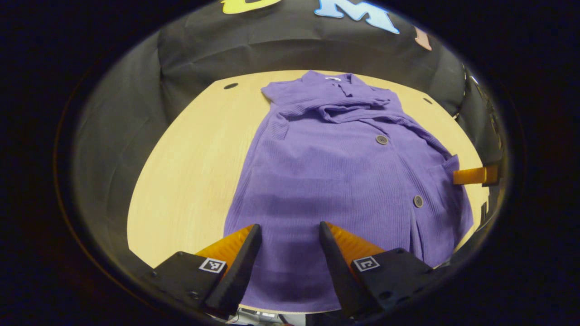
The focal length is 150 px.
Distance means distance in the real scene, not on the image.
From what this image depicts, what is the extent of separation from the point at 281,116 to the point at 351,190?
19.5cm

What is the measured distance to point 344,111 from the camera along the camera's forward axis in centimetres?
26.8

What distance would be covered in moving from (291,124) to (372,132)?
0.155 meters

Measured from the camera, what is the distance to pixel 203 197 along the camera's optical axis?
0.189 m

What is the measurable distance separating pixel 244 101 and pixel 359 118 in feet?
0.994

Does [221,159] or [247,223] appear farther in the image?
[221,159]

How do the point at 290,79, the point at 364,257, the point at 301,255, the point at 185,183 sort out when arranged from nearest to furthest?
1. the point at 364,257
2. the point at 301,255
3. the point at 185,183
4. the point at 290,79

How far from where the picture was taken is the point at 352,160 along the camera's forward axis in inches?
7.99

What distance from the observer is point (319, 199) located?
172 mm

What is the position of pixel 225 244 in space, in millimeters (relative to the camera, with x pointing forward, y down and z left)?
(95, 73, 53)

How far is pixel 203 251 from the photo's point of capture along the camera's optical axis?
7.8 cm

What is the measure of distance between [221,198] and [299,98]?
26.8 centimetres

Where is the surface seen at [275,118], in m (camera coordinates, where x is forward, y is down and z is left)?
(0.258, -0.103, 0.028)

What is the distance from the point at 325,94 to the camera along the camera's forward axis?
0.301 metres

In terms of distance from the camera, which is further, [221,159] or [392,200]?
[221,159]

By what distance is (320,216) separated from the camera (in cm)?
16.0

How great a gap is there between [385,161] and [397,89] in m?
0.521

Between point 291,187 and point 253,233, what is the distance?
0.082 meters

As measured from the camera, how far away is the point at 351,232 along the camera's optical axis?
14.5 centimetres

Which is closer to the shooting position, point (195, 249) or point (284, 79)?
point (195, 249)

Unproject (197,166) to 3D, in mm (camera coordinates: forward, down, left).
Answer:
(224, 0, 168)

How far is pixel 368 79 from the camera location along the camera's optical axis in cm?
44.6

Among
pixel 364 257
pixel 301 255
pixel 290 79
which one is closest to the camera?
pixel 364 257
